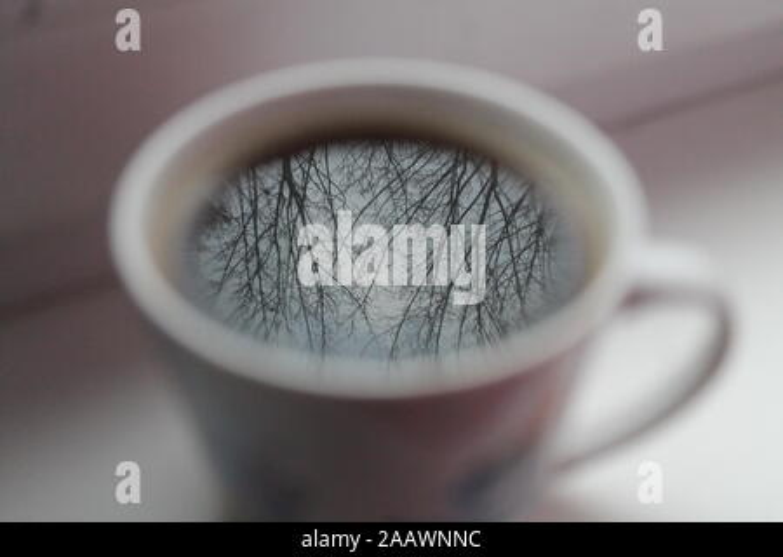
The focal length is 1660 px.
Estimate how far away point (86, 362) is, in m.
0.324
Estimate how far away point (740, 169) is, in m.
0.361
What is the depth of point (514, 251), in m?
0.295
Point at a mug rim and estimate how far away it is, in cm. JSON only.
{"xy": [371, 371], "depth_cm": 26.1}
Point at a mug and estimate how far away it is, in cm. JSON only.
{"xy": [418, 404], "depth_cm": 25.6}
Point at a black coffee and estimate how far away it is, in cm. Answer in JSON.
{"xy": [381, 251], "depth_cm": 29.6}
